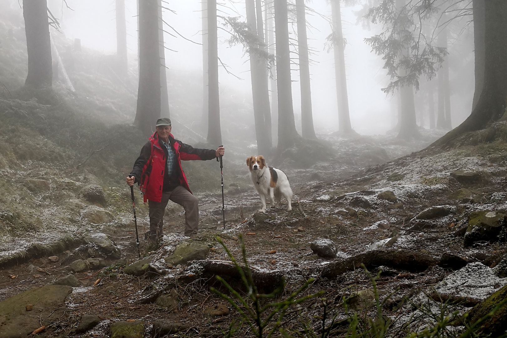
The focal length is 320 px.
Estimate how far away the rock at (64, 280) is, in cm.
428.9
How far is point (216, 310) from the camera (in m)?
3.10
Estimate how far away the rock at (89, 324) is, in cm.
301.2
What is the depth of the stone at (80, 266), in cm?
508.6
